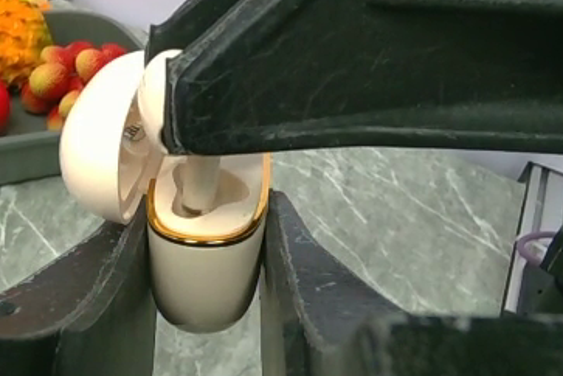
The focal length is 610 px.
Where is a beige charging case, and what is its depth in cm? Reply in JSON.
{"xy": [115, 163], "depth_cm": 10.3}
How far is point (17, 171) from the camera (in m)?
0.55
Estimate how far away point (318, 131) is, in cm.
9.5
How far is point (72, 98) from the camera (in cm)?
58.3
